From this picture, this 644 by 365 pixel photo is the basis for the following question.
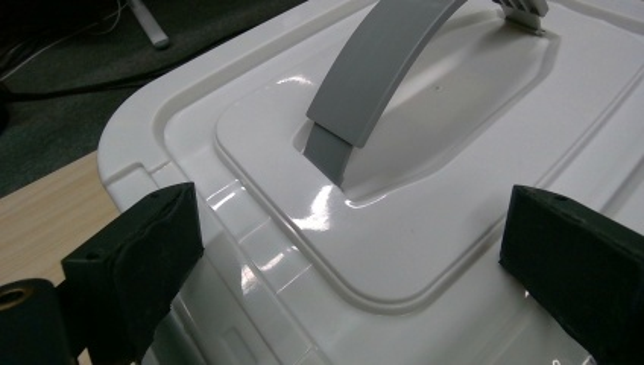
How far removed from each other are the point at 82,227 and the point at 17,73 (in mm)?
1630

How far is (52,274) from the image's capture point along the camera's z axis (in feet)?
0.765

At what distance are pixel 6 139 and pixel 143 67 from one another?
537mm

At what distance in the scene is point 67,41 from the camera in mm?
1481

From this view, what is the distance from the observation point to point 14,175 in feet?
3.534

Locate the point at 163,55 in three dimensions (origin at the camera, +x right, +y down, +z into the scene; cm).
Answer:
(-68.1, -54.5, 140.6)

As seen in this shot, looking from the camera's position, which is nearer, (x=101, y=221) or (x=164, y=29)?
(x=101, y=221)

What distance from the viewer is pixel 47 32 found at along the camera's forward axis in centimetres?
148.8

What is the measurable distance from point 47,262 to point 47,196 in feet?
0.205

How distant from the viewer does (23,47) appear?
1.443 m

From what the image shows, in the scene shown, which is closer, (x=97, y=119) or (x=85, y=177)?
(x=85, y=177)

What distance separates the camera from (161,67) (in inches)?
53.71

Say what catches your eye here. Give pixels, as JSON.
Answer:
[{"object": "lid", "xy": [395, 189]}, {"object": "handle", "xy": [380, 69]}]

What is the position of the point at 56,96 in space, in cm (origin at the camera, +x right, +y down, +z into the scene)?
(-104.4, -33.9, 128.8)

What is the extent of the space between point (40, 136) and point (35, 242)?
4.052ft

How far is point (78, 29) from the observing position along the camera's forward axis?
1.511 m

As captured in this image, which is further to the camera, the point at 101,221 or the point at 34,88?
the point at 34,88

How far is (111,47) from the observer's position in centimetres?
144.8
